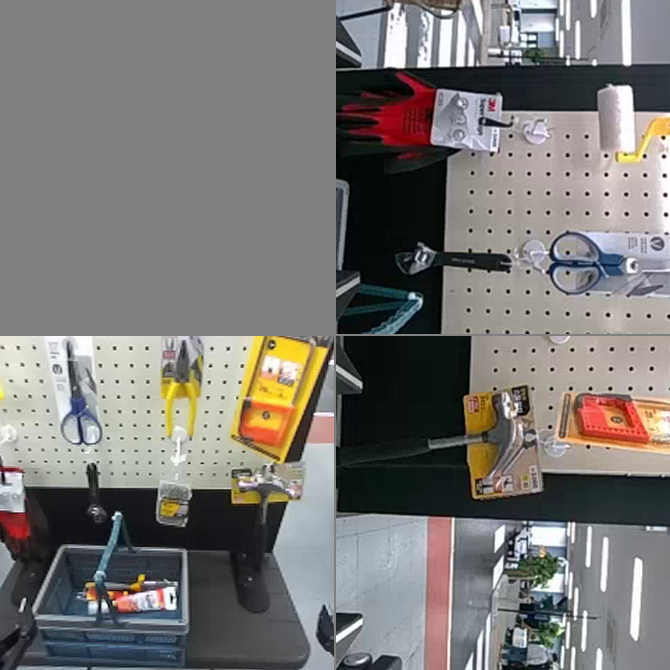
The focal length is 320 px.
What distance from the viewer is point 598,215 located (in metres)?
0.473

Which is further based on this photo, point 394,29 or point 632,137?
point 394,29

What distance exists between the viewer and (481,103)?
418 millimetres

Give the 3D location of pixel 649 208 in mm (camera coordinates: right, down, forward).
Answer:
(218, 62, 469)

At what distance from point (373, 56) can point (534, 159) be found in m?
2.388

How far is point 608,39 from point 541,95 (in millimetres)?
3151

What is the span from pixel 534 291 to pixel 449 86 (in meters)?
0.351

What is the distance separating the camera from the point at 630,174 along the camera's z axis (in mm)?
477

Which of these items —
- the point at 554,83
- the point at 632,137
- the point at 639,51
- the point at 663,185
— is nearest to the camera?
the point at 632,137

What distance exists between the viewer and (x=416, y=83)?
423 millimetres

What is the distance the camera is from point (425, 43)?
3.058m

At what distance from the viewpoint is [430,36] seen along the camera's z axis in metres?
3.089

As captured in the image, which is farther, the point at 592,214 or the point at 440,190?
the point at 440,190

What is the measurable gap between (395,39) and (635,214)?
2744mm

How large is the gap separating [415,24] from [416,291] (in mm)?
2952

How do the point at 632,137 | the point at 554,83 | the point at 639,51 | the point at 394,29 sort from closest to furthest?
the point at 632,137
the point at 554,83
the point at 394,29
the point at 639,51

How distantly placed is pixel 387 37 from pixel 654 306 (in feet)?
9.024

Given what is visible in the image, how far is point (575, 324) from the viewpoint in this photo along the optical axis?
45.7cm

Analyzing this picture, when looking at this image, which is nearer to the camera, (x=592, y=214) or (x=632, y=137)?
(x=632, y=137)

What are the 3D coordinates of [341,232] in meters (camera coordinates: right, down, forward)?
(-0.209, 0.085, 0.417)

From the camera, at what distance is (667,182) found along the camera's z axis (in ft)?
1.550

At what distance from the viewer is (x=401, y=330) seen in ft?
1.605

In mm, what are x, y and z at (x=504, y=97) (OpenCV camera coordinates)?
(3, -115, 529)
